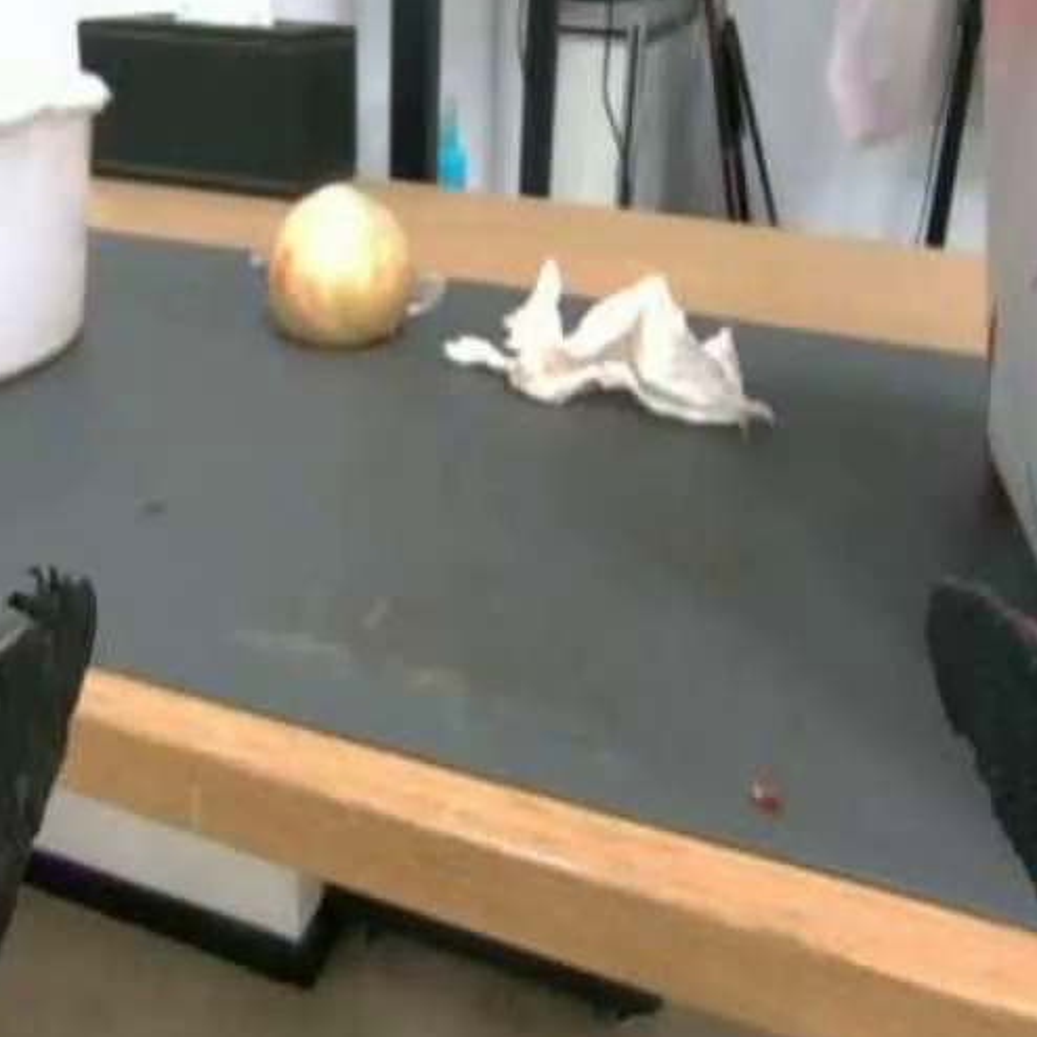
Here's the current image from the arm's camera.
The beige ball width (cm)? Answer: I'd put it at 7.6 cm.
